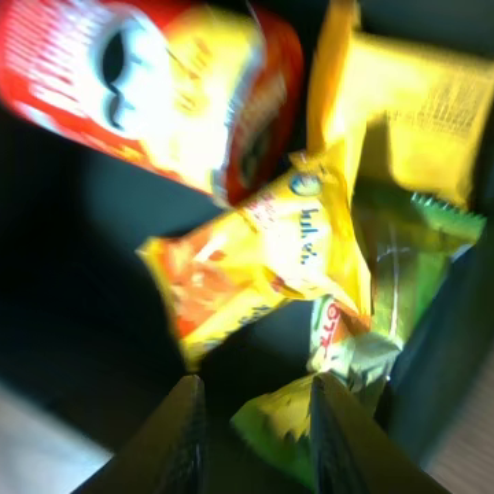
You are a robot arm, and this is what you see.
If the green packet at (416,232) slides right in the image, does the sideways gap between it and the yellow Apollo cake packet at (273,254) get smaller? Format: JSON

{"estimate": "no"}

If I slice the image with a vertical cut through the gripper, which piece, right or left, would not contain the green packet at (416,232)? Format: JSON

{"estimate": "left"}

